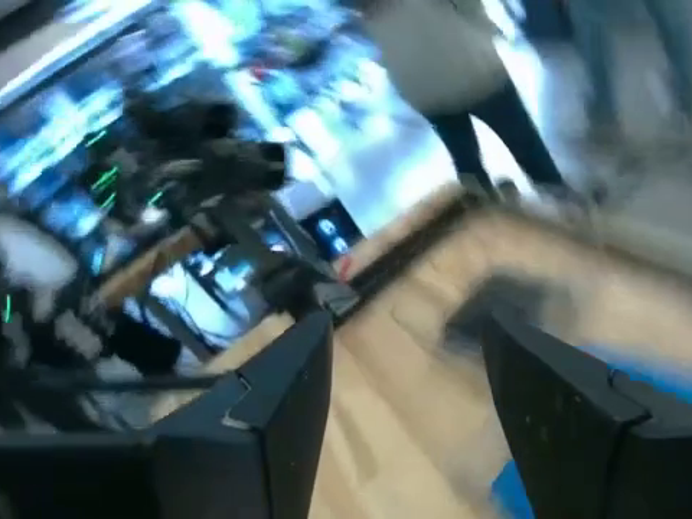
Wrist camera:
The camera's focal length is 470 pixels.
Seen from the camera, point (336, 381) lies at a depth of 67.5 cm.
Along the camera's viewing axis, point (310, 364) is 8.2 cm out.
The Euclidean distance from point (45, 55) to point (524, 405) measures 332.8 cm.
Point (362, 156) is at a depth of 279.7 cm.
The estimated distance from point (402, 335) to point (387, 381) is 7.5 cm.
